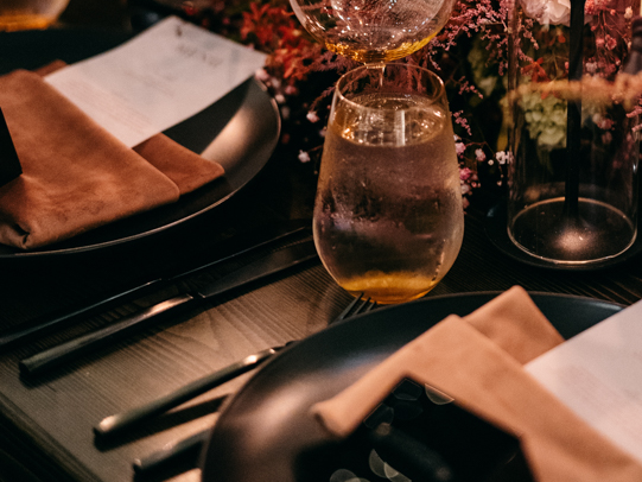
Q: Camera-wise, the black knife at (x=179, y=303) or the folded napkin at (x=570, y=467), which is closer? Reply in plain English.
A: the folded napkin
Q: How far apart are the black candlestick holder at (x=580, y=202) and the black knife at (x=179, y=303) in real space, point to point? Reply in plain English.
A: Around 8.4 inches.
